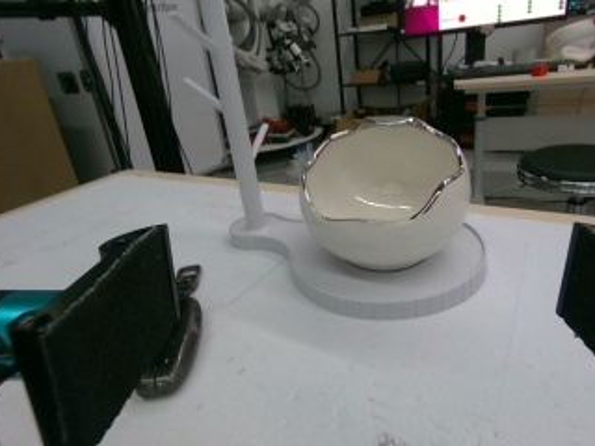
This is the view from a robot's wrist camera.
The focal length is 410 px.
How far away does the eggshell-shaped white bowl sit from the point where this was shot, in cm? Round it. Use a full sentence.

The picture puts the eggshell-shaped white bowl at a depth of 37 centimeters.

